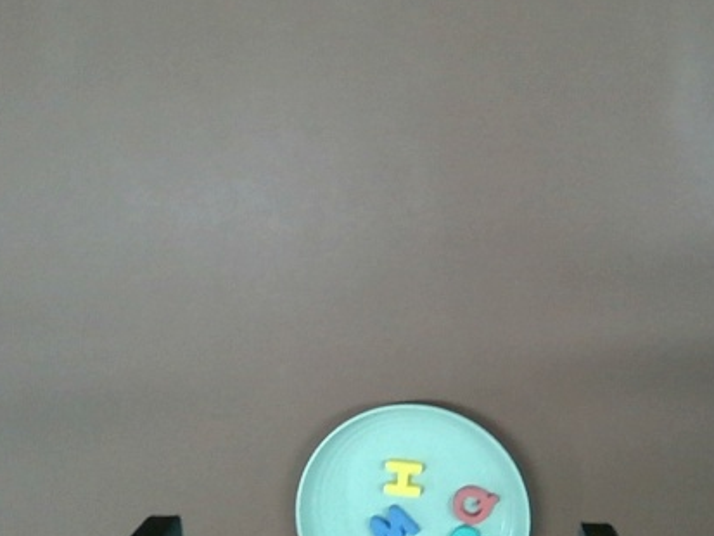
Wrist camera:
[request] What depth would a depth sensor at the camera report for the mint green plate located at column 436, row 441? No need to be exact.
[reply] 57 centimeters
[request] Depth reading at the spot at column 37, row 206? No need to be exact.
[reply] 62 centimeters
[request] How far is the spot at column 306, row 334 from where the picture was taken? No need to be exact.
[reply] 59 centimeters
